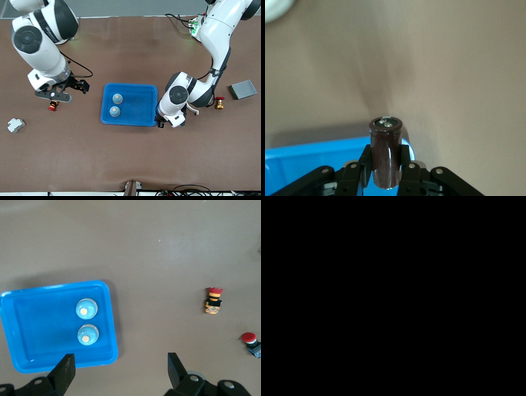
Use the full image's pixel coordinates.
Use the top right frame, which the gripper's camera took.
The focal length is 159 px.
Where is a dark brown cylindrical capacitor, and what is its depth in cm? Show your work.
Pixel: (386, 152)
Edge pixels: (371, 153), (400, 153)
Size in the image = 400 - 371 = 29 px
Physical size: about 2.5 cm
Distance = focal length * physical size / size in the image = 159 * 2.5 / 29 = 13.7 cm
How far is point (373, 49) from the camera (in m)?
0.222
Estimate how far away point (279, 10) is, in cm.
20.0
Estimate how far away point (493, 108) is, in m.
0.242
